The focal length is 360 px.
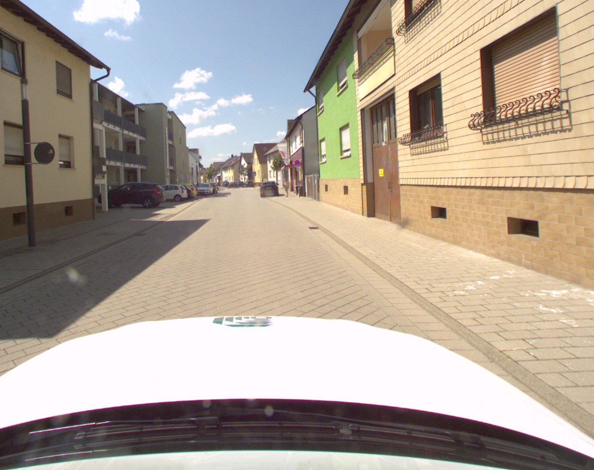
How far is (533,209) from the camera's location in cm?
591

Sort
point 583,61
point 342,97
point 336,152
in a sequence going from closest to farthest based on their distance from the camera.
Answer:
point 583,61
point 342,97
point 336,152

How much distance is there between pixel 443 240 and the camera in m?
8.53

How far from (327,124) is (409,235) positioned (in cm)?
1158

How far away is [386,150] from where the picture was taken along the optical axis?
12278 mm

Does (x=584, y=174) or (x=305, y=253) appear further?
(x=305, y=253)

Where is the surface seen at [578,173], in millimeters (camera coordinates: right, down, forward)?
(3395, -796, 5021)

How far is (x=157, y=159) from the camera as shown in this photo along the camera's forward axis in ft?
121

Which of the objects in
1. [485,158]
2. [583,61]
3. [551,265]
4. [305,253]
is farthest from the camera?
[305,253]

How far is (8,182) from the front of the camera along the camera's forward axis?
380 inches

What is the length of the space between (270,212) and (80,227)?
28.6 feet

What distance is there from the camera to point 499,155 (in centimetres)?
633

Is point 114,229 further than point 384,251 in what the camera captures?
Yes

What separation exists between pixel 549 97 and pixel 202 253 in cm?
648

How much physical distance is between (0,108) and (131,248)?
6.11 m

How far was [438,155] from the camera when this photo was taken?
8.22 metres

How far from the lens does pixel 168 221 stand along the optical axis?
1512cm

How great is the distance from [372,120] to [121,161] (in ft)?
79.7

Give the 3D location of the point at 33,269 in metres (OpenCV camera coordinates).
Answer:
(-5.20, 0.71, 6.56)

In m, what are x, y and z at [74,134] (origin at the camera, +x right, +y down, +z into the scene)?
(-9.29, -4.05, 13.37)

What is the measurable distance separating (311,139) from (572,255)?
25047 mm

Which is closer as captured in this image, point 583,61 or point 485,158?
point 583,61

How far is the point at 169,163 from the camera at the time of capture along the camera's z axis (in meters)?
39.1
